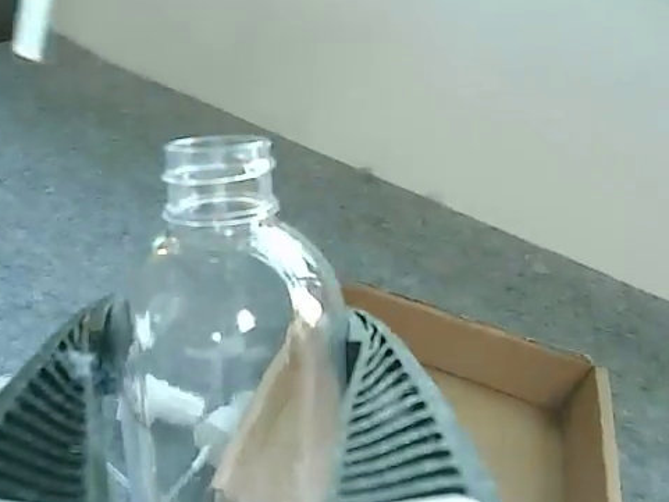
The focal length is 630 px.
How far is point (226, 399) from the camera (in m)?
0.105
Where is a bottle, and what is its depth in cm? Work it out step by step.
Location: (232, 387)
Opposite edges: (132, 332), (344, 339)
Apparent size = sqrt((344 - 132)**2 + (339 - 332)**2) = 212 px
Physical size ~ 3.7 cm
Depth = focal length * physical size / apparent size = 630 * 3.7 / 212 = 11.0 cm
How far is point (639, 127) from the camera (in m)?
0.422
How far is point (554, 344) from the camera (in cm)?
39.4
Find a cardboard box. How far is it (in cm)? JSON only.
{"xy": [533, 403], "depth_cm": 34.6}
